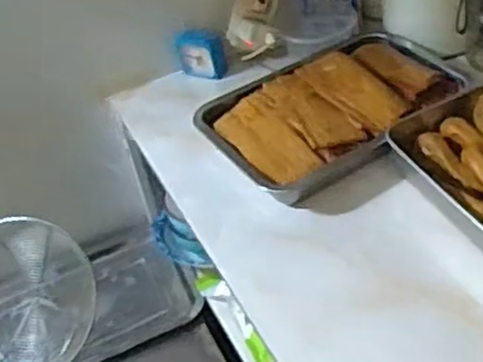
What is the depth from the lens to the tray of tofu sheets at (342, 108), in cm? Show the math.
Opposite edges: (233, 164), (433, 53)
Physical span across the view ≈ 28.4 cm
Apparent span = sqrt((433 - 233)^2 + (164 - 53)^2) = 229 px
Focal length ≈ 710 px
Depth = focal length * physical span / apparent span = 710 * 28.4 / 229 = 88.1 cm
